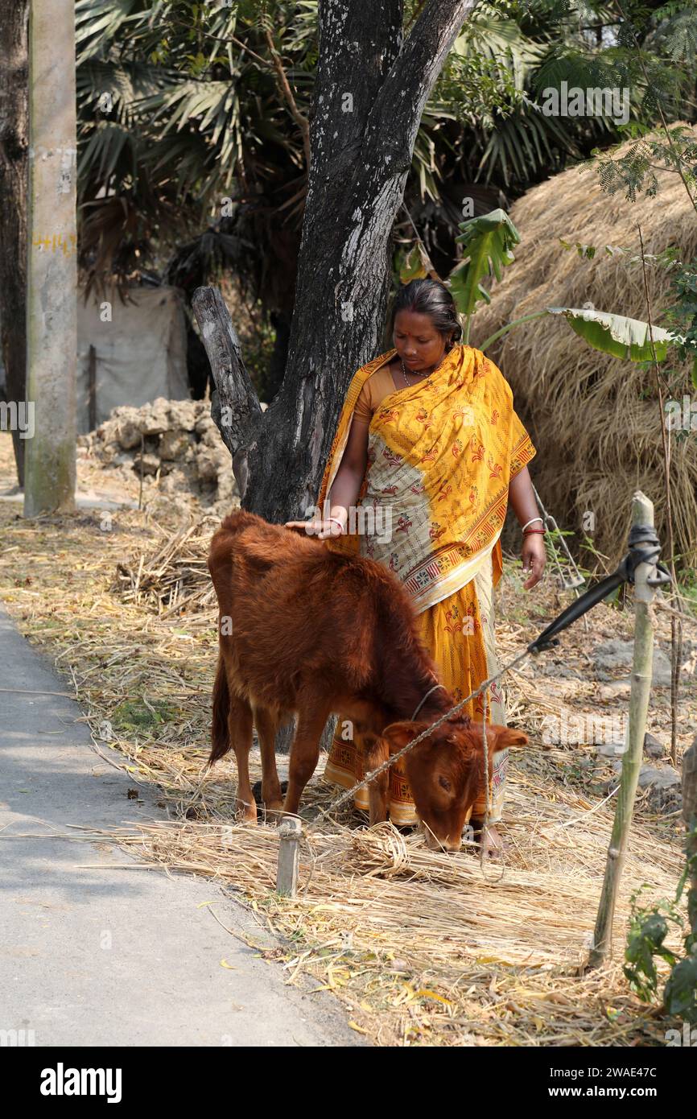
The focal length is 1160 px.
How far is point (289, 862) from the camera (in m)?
3.97
